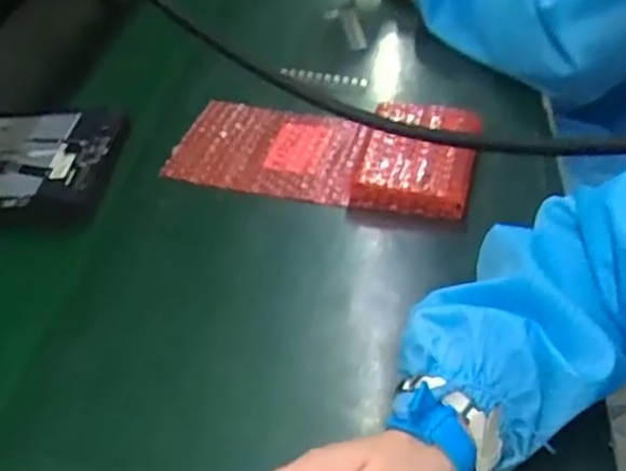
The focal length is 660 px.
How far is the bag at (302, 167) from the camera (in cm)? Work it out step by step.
Edges: (184, 134), (474, 172)
Actual size ≈ 26.0 cm
Size in pixels = √((474 − 184)² + (172 − 134)²) = 292 px
Depth = focal length × actual size / size in pixels = 660 × 26.0 / 292 = 58.8 cm
